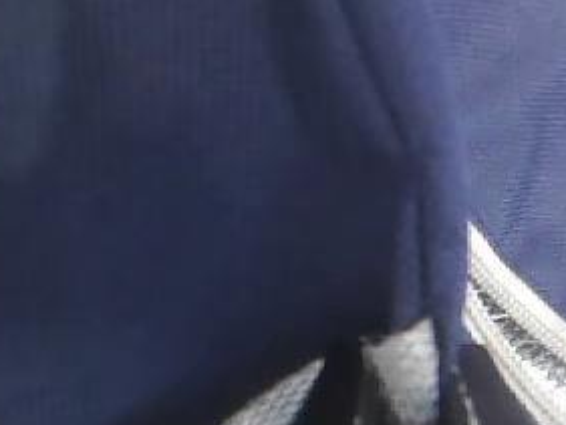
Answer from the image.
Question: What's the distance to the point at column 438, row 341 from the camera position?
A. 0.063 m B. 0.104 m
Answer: B

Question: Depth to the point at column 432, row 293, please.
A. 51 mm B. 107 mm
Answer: B

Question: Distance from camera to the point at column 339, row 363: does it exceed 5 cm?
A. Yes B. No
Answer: A

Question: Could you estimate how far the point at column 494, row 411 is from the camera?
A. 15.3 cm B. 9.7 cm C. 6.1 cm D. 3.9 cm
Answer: B

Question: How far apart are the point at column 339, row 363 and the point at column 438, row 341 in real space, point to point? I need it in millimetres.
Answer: 12 mm

